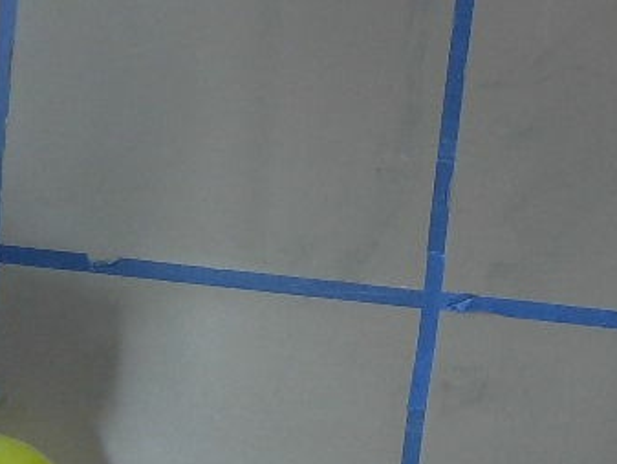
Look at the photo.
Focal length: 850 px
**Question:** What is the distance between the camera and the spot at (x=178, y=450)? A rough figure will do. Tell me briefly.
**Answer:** Roughly 47 centimetres.

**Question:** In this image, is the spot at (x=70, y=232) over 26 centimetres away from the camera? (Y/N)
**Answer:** Y.

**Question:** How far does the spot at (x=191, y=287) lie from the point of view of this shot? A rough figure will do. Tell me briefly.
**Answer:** Roughly 47 centimetres.

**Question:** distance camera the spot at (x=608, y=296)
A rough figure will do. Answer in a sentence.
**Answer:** Its depth is about 46 centimetres.

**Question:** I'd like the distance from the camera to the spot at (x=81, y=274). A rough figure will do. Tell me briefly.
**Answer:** Roughly 47 centimetres from the viewpoint.

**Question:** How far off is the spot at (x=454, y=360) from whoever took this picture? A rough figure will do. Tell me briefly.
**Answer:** About 46 centimetres.

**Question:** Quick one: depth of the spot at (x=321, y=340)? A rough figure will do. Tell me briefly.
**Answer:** 47 centimetres, roughly.

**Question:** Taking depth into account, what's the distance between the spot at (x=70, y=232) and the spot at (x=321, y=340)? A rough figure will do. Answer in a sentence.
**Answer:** I get 15 centimetres.

